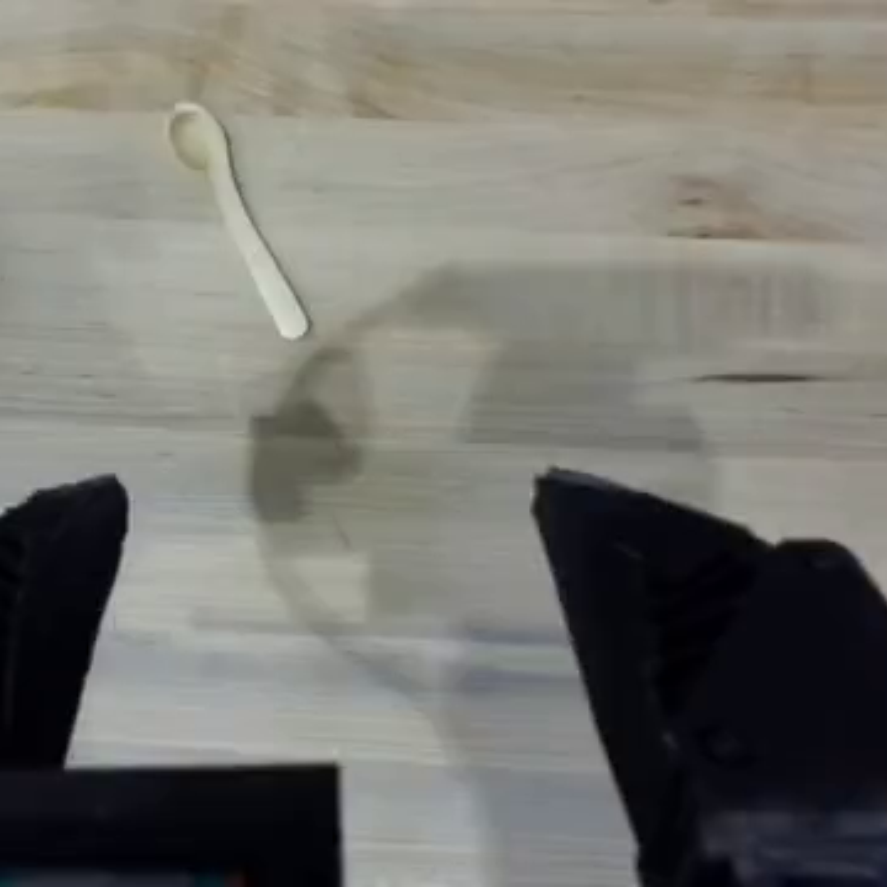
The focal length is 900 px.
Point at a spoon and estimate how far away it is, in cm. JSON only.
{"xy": [195, 134], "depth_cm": 38.7}
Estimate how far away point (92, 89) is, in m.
0.388
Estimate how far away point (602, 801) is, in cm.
40.9
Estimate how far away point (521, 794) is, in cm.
41.0
